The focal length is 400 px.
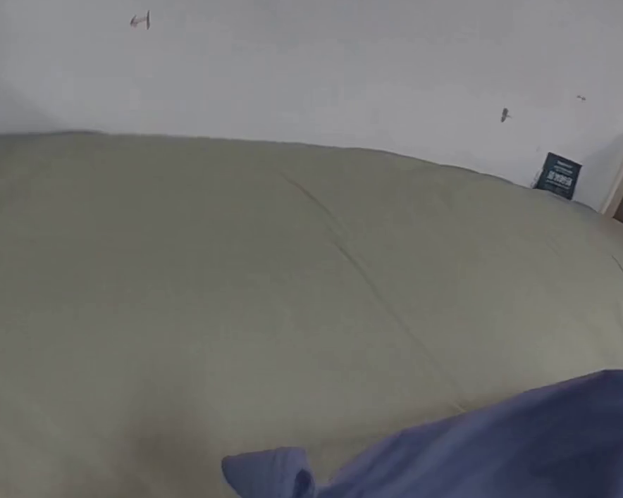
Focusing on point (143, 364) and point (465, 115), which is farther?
point (465, 115)

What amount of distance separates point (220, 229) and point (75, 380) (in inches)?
11.13

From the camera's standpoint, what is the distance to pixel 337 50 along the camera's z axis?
36.34 inches

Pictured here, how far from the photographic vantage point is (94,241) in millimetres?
445

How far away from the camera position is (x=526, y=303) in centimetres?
52.1

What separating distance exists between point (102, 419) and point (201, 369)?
0.094 meters

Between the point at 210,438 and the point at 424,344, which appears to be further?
the point at 424,344

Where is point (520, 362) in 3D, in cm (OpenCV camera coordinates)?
(24.2, 11.7, 40.8)

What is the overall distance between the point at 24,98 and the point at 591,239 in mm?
1445

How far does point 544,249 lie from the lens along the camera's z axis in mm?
713

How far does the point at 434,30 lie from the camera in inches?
36.54

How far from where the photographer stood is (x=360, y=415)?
0.306 metres

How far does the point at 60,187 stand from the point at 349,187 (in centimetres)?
49.5

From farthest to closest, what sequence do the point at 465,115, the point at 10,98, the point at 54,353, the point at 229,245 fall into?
the point at 465,115 > the point at 10,98 > the point at 229,245 > the point at 54,353

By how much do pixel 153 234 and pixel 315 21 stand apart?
69.4 cm

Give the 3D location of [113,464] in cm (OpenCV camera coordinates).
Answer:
(-13.7, 14.3, 22.3)

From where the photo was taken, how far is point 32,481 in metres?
0.194

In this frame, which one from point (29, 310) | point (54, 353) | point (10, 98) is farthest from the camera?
point (10, 98)

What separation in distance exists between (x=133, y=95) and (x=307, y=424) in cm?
89.3

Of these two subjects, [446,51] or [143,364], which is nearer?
[143,364]

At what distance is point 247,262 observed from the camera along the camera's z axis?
0.461m

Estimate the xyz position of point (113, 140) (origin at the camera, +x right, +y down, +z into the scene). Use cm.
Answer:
(-41.9, -25.7, 79.9)

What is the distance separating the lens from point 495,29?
3.083 feet
